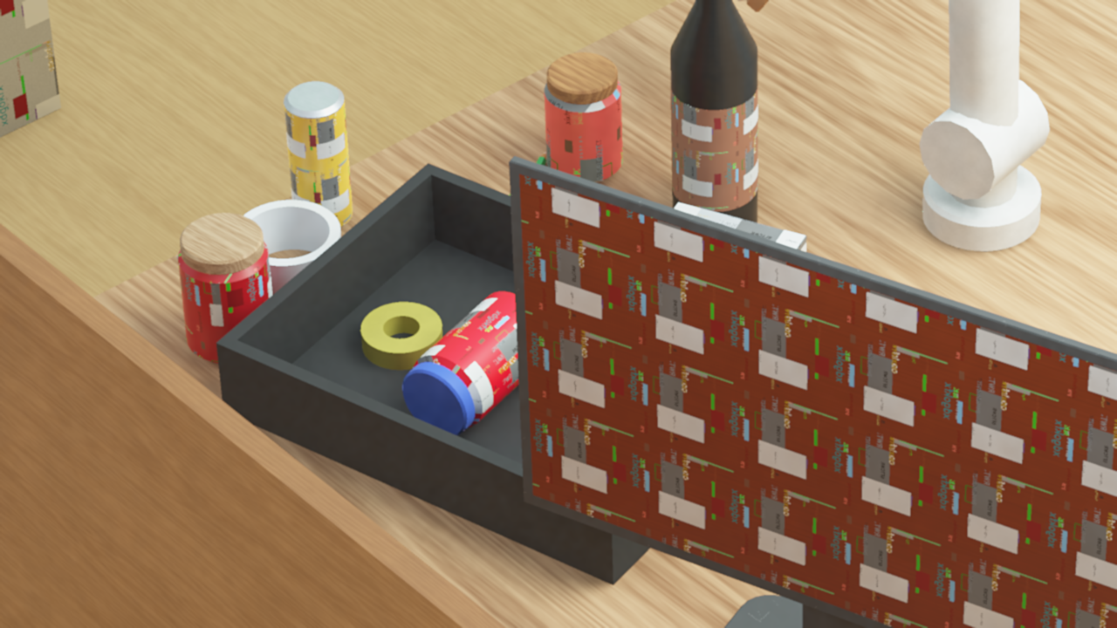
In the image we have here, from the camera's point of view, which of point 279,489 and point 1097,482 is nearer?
point 279,489

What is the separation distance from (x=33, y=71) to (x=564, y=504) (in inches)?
76.10

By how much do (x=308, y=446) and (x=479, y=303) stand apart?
23.5 centimetres

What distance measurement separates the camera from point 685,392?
3.069m

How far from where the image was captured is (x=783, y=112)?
3803mm

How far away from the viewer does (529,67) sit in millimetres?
5086

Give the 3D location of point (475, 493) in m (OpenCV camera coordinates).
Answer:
(-0.068, 0.146, 3.346)

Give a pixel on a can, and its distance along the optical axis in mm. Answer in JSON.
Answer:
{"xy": [318, 147], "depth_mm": 3617}

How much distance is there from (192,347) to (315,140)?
21.9 cm

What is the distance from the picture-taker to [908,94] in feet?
12.533

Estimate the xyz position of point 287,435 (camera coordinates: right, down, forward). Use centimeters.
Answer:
(-22.7, 10.2, 345.4)

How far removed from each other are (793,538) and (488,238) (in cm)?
62.0

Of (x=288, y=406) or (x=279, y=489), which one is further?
(x=288, y=406)

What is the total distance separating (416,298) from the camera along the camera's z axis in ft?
11.803

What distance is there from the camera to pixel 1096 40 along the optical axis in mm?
3880

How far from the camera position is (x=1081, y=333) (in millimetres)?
3538

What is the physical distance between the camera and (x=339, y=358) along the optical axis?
11.602 ft
